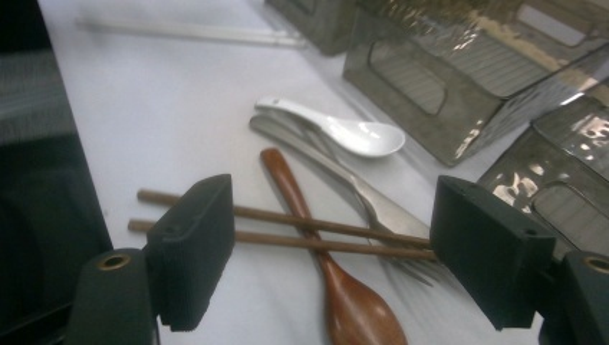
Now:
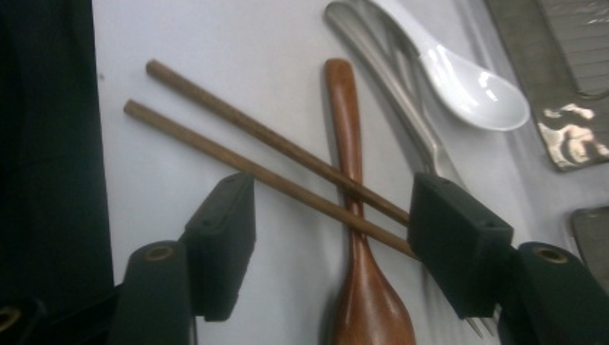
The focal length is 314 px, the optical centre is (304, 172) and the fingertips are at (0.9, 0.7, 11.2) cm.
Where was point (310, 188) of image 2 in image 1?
[274, 233]
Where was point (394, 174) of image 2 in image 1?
[334, 207]
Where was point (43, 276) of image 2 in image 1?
out of view
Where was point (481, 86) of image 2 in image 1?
[366, 132]
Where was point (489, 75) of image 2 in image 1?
[366, 124]
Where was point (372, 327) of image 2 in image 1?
[354, 311]
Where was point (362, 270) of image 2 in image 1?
[333, 277]
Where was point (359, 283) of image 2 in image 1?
[334, 286]
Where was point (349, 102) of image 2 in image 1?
[285, 172]
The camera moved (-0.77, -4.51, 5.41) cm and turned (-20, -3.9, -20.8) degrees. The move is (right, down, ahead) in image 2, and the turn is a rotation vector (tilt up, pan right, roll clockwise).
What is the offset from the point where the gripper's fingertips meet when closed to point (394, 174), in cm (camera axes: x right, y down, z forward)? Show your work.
In image 1: (334, 207)
Lens distortion: small
Corrected for the turn = (334, 207) rotated by (20, 3.9, 20.8) degrees = (362, 111)
Disparity in y = 111 - 174 = -63 px
Pixels from centre = 111 - 172 = -61 px
Depth = (focal length * move down - pixels from centre * move ahead) / disparity = (314 * (-4.51) - (-61) * 5.41) / (-63) = (-1416.14 - (-330.01)) / (-63) = -1086.13 / (-63) = 17.2 cm
Right of the camera = (x - centre x) * depth / focal length = (394 - 304) * 17.2 / 314 = 4.9 cm
Down from the camera = (y - centre y) * depth / focal length = (174 - 172) * 17.2 / 314 = 0.1 cm
Offset = (right, down, depth) - fingertips = (4.9, 0.1, 17.2) - (0.9, 0.7, 11.2) = (4.0, -0.6, 6.0) cm
Is that point where the fingertips would close? no
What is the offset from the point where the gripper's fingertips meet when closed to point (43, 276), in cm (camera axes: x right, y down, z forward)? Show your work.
In image 1: out of view, so can't triangulate
Estimated depth ≈ 13.4 cm
Right of the camera ≈ -11.3 cm
Down from the camera ≈ 4.5 cm
Offset = (right, down, depth) - fingertips = (-11.3, 4.5, 13.4) - (0.9, 0.7, 11.2) = (-12.2, 3.8, 2.2) cm
Is that point where the fingertips would close? no
